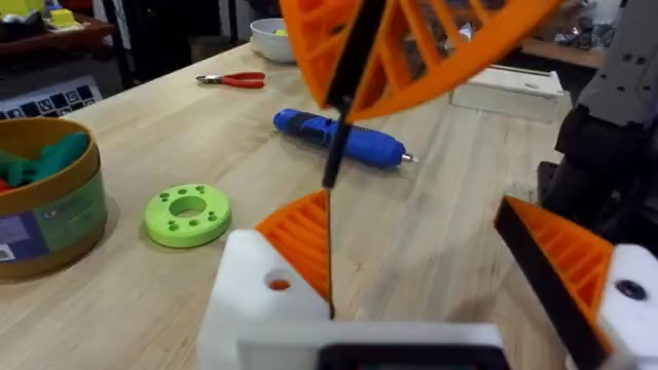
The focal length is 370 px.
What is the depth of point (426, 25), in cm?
8.8
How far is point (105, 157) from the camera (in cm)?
50.4
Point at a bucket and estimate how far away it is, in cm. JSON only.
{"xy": [62, 210], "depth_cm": 31.8}
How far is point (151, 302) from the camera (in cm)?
32.6
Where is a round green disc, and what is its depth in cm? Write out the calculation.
Position in the image: (166, 220)
Edge pixels: (143, 216), (231, 216)
Span in the image = 231 - 143 = 88 px
Physical span: about 8.8 cm
Distance from the camera = focal length * physical span / span in the image = 370 * 8.8 / 88 = 37.0 cm
